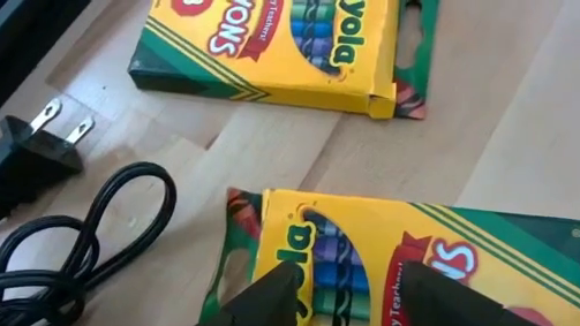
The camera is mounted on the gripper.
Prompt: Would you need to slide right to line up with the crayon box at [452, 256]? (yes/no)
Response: Yes.

